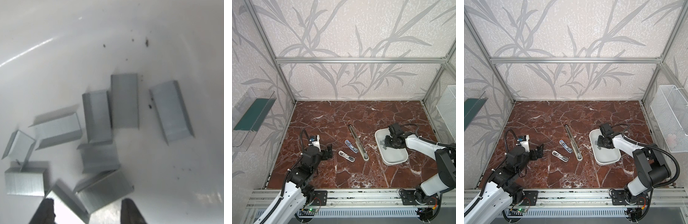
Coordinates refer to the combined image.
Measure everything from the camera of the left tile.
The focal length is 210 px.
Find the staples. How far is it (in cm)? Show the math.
Location: (95, 116)
Edges: (94, 91), (101, 143)
Size in pixels = sqrt((101 - 94)**2 + (143 - 91)**2) = 52 px
Physical size ~ 2.6 cm
Depth = focal length * physical size / size in pixels = 210 * 2.6 / 52 = 10.5 cm
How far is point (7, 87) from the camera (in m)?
0.12
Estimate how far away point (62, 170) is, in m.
0.11
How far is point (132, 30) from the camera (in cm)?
10.1
